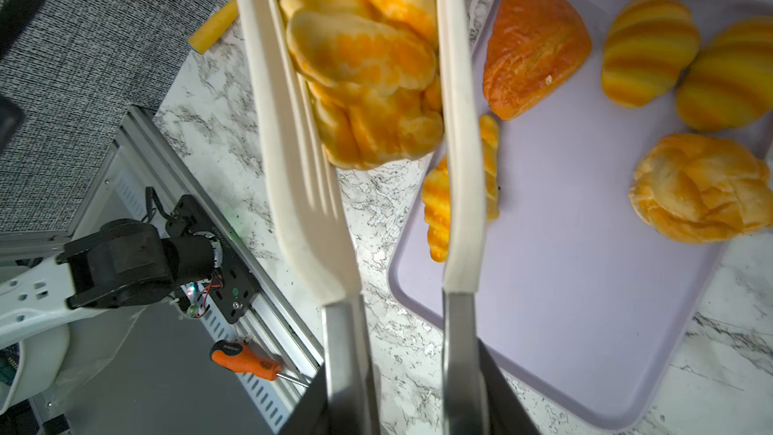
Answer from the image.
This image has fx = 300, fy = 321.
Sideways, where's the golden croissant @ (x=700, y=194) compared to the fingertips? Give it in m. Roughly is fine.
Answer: Right: 0.23 meters.
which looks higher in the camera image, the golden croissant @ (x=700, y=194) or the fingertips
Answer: The golden croissant @ (x=700, y=194).
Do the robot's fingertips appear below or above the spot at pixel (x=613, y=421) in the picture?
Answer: Above.
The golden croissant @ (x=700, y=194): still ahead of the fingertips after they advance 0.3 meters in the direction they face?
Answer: No.
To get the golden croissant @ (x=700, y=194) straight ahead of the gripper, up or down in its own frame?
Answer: Down.
